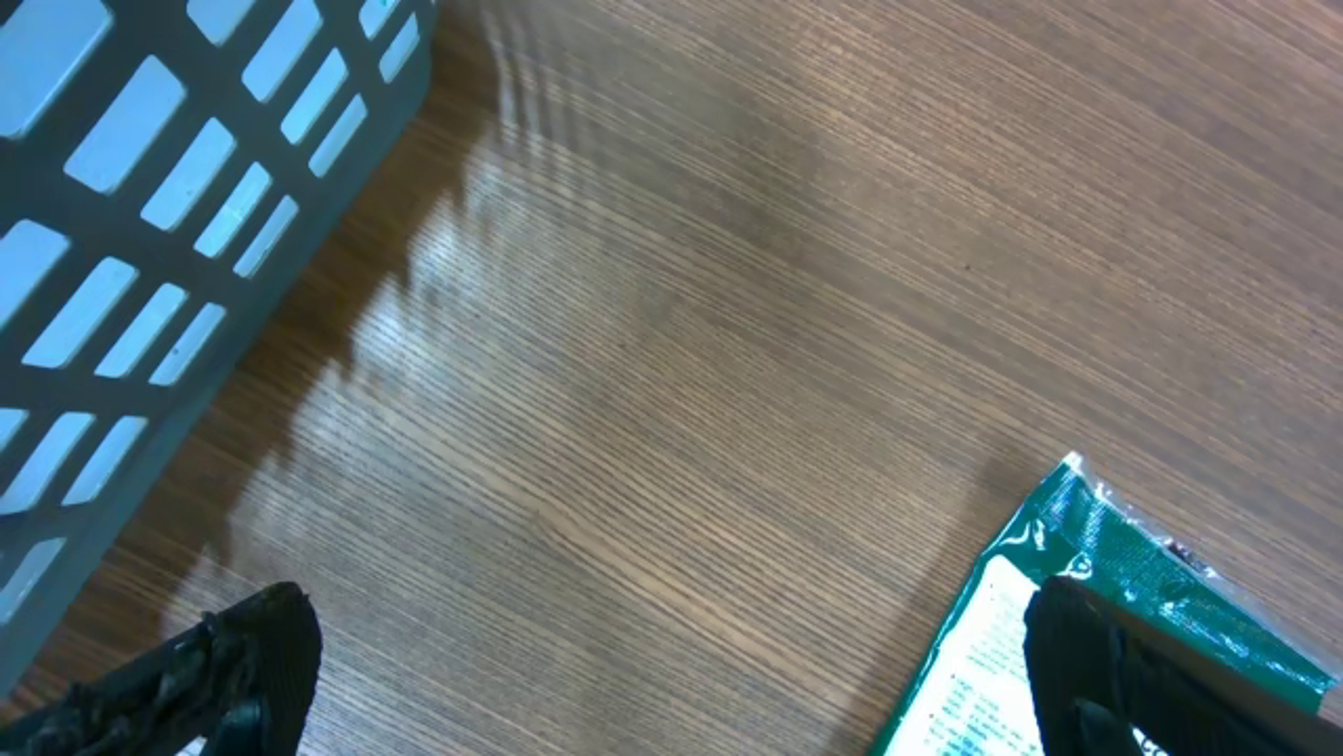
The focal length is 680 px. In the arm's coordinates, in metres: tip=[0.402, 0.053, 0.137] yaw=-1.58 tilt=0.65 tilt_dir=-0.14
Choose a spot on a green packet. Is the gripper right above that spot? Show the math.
Green packet: pixel (1075, 534)
Spot straight below the gripper: (628, 552)
Offset right in the image ≈ 0.164 m
Offset up in the image ≈ 0.007 m
Image right, in the arm's axes = (cos(yaw), sin(yaw)) = (cos(-1.58), sin(-1.58)) = (-0.009, -1.000)
Image up, in the arm's axes = (-sin(yaw), cos(yaw)) = (1.000, -0.009)
Move = offset right × image right + offset up × image up = 0.164 × (-0.009, -1.000) + 0.007 × (1.000, -0.009) = (0.006, -0.164) m
New position = tip + move = (0.402, 0.053) + (0.006, -0.164) = (0.408, -0.111) m
Length of the move = √(0.006² + (-0.164)²) = 0.164 m
Lined up (within 0.02 m)? 0.164 ≥ 0.02, so no
